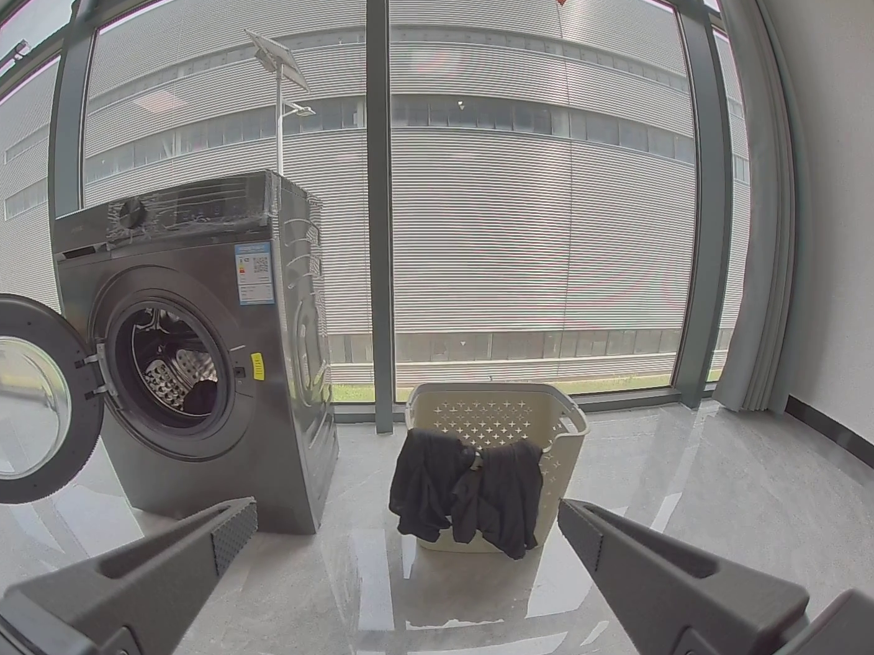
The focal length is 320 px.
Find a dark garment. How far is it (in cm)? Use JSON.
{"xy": [432, 461], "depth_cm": 56.5}
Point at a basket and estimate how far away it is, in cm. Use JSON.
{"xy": [486, 415], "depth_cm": 81.8}
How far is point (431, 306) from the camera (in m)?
1.21
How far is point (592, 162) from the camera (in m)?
1.04
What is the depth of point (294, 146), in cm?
105.2
